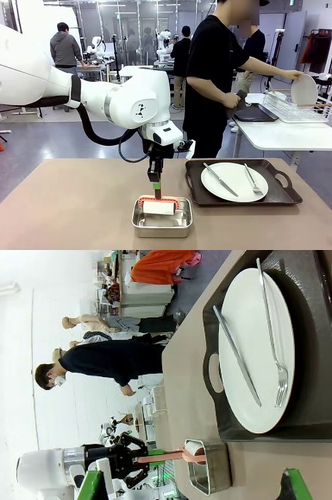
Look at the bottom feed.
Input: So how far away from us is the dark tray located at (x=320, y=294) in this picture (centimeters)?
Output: It's about 32.9 centimetres away.
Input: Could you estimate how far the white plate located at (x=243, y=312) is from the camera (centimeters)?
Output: Roughly 50.9 centimetres from the viewpoint.
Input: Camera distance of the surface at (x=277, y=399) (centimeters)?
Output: About 42.1 centimetres from the camera.
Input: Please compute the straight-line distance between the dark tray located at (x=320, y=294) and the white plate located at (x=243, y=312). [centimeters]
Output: They're about 18.7 centimetres apart.
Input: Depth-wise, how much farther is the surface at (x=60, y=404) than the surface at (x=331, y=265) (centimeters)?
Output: 410.1 centimetres more distance.
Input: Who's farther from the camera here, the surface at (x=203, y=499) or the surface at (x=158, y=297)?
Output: That's the surface at (x=158, y=297).
